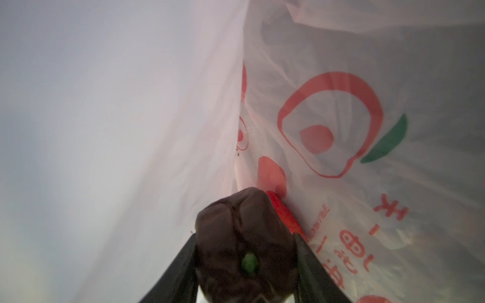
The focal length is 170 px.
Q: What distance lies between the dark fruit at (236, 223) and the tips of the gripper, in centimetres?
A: That's about 3.0 cm.
